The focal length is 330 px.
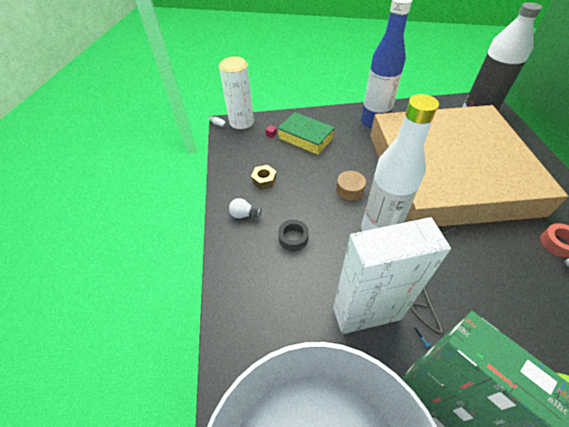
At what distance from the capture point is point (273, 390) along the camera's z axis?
38.5 cm

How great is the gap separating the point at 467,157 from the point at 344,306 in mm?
355

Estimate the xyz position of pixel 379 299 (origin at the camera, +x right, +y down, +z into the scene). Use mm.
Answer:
(103, 94, 357)

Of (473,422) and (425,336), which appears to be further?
(425,336)

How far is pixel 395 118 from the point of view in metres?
0.624

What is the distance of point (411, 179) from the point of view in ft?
1.317

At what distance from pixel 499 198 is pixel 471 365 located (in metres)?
0.339

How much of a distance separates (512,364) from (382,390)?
0.131m

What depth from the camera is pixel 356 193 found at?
555 mm

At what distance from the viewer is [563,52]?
2.050 feet

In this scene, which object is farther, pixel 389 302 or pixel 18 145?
pixel 18 145

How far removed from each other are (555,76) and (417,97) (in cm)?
50.9

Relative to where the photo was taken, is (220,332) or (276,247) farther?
(276,247)

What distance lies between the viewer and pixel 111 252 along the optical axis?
156.6cm

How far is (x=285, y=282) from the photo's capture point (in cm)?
47.6

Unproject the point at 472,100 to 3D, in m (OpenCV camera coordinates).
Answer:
(0.394, -0.236, 0.686)

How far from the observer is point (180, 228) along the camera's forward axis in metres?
1.643
